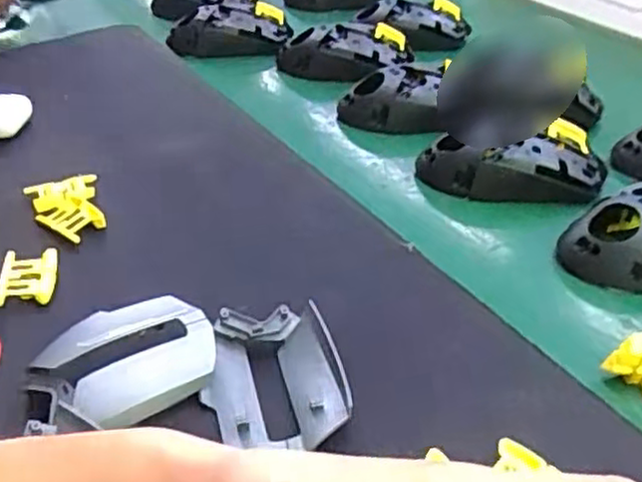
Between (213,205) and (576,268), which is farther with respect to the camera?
(213,205)

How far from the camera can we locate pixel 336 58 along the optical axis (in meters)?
0.62

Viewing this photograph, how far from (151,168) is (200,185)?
40mm

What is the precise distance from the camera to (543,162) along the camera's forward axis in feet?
1.50

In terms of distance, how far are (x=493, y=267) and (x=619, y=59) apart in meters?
0.35

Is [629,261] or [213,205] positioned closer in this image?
[629,261]

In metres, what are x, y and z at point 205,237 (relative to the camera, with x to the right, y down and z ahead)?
(-0.078, -0.003, 0.487)

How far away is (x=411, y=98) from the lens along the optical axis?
21.32 inches

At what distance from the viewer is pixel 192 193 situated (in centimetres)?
49.6

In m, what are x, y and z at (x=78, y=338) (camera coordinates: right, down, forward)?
(-0.111, 0.045, 0.331)

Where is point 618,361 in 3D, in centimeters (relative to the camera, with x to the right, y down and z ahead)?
(13.3, 5.4, 33.2)

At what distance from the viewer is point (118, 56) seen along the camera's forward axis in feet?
2.12

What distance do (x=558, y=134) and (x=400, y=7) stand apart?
265 millimetres

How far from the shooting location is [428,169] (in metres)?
0.48

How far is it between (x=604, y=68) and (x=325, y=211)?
393mm

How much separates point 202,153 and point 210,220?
0.180 feet

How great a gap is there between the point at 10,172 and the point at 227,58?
9.97 inches

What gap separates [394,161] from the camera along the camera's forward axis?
52.0cm

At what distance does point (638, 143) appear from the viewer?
49.2cm

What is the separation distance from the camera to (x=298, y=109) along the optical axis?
59.3 cm

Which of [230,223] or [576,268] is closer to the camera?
[576,268]
